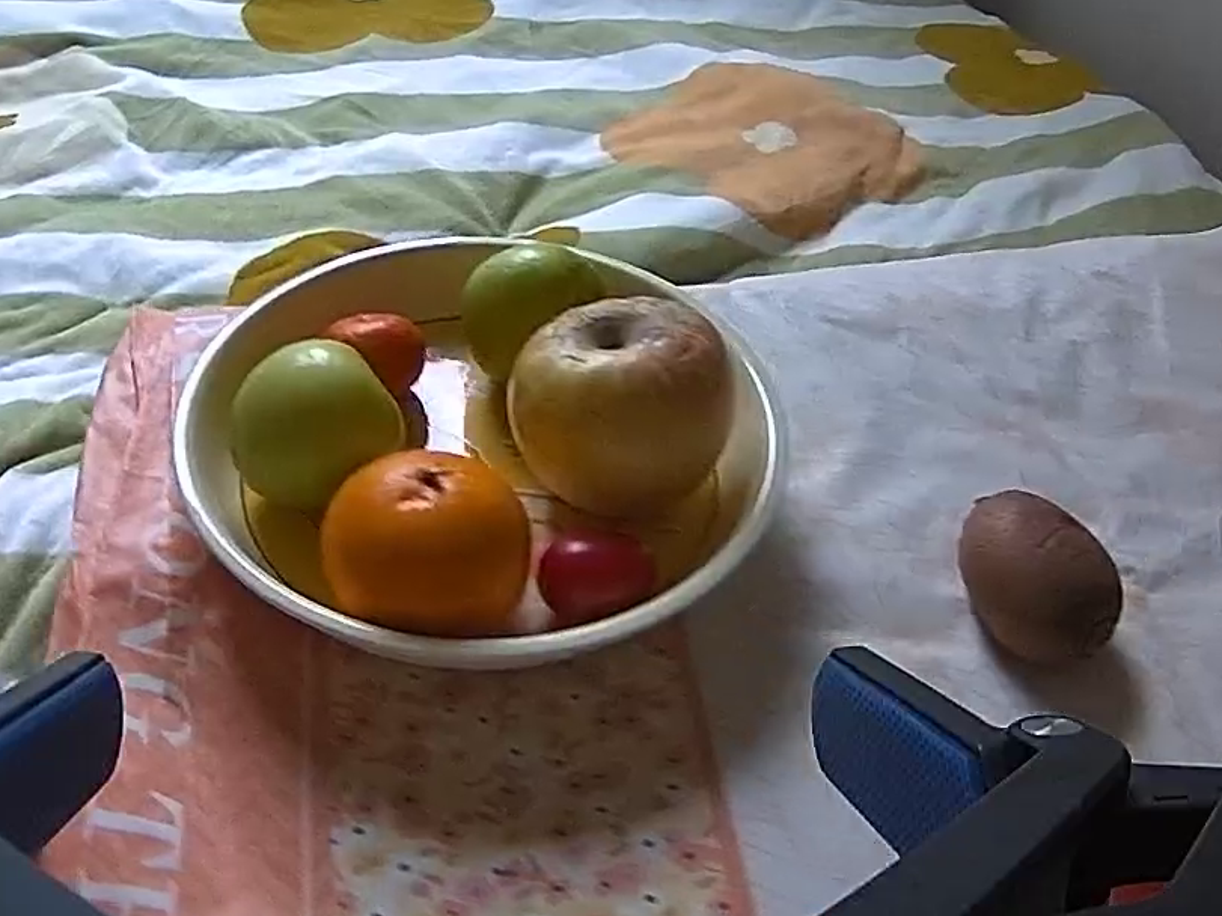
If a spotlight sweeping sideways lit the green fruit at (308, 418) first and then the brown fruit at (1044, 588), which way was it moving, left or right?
Right.

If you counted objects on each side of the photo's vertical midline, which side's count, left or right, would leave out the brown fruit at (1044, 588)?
Left.

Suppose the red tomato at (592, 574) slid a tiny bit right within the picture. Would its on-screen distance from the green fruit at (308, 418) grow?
Yes.

